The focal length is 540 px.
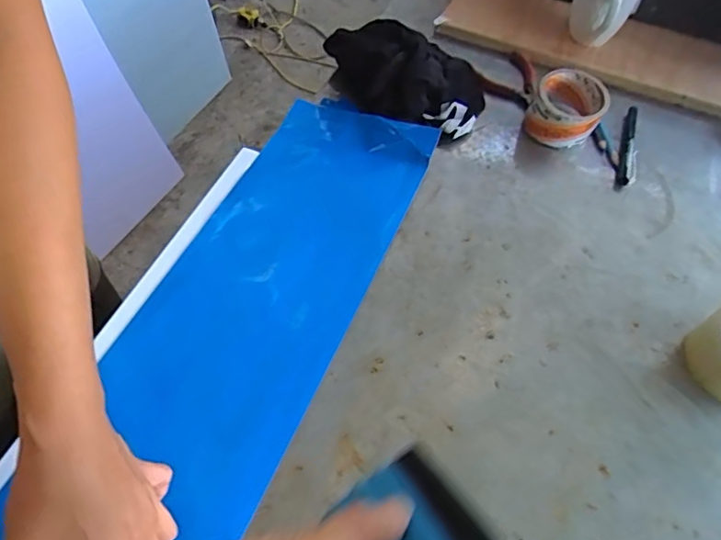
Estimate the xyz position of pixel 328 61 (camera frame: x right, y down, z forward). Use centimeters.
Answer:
(-11.8, -75.4, 197.8)

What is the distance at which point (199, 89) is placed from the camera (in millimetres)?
1741

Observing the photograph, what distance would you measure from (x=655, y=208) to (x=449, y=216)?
23.9cm

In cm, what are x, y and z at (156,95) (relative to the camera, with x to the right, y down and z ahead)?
(-62.3, -53.5, 163.2)

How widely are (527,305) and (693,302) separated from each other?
0.17 meters

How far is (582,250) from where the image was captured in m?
0.61

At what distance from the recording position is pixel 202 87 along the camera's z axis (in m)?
1.75

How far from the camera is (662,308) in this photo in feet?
1.87

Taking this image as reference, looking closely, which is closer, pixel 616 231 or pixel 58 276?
pixel 58 276

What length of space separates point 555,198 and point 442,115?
175 mm

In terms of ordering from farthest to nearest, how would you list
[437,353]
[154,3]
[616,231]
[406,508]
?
[154,3] → [616,231] → [437,353] → [406,508]

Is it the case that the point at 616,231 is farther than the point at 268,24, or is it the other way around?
the point at 268,24

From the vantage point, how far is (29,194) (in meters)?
0.31

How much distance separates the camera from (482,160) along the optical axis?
69.6 centimetres

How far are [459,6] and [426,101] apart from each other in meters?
0.30

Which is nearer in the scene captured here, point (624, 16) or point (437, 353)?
point (437, 353)

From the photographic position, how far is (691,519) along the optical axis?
456 mm

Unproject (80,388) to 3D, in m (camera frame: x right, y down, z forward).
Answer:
(-0.173, 0.073, 0.323)

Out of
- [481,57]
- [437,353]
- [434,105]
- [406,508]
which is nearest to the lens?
[406,508]

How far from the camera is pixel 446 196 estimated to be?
659mm

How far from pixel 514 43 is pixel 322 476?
2.262 ft

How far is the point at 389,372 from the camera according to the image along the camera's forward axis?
1.716 ft

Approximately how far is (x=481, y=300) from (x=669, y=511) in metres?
0.24
